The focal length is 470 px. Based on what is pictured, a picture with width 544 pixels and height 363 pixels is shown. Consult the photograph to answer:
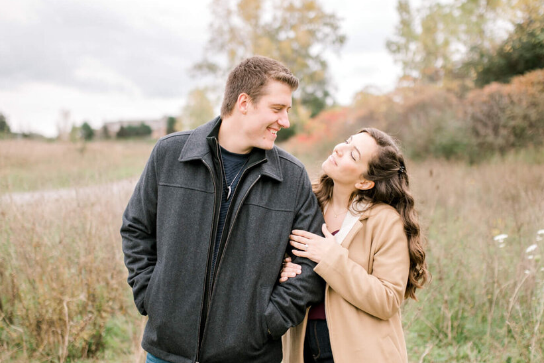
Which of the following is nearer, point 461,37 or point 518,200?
point 518,200

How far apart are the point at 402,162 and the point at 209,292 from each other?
3.65 ft

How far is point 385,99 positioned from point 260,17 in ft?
47.8

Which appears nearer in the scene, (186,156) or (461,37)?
(186,156)

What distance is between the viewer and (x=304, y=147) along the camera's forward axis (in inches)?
922

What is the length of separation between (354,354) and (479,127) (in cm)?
1194

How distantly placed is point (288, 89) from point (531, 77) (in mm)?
12401

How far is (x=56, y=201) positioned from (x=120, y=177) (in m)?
1.16

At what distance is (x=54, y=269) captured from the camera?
4390mm

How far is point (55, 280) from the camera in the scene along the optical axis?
4298 millimetres

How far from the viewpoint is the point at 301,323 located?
2.20 metres

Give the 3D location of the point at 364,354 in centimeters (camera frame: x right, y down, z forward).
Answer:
(40, 74, 198)

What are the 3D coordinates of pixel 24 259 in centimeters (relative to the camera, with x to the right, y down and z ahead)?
(-235, 74, 449)

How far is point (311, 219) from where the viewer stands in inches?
87.2

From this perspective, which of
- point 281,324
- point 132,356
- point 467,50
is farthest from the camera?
point 467,50

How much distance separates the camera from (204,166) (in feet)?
7.17

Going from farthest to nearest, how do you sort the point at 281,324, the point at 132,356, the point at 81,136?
the point at 81,136
the point at 132,356
the point at 281,324

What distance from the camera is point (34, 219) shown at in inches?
188

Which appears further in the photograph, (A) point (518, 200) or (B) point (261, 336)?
(A) point (518, 200)

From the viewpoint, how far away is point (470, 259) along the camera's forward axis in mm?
5099

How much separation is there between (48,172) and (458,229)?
543cm

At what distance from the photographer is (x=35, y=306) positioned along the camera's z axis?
4.17 m

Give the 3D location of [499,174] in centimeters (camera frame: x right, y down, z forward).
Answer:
(447, -13, 922)
